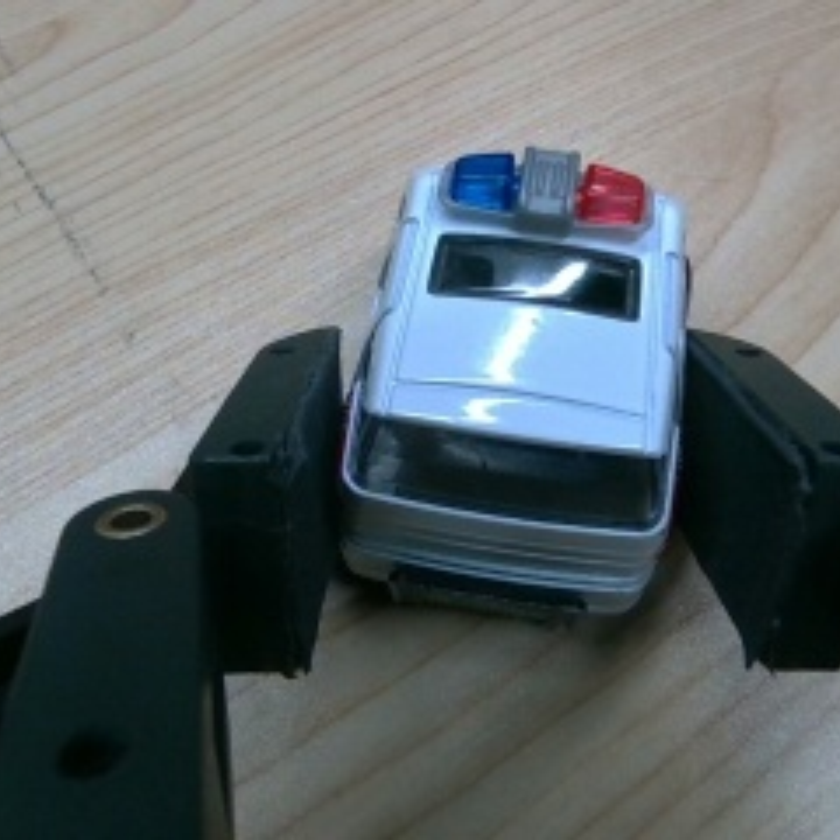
The width across the small white toy police car at 509,442 works out to 3.6cm.
The longest visible dimension of the small white toy police car at 509,442 is 5.7cm.
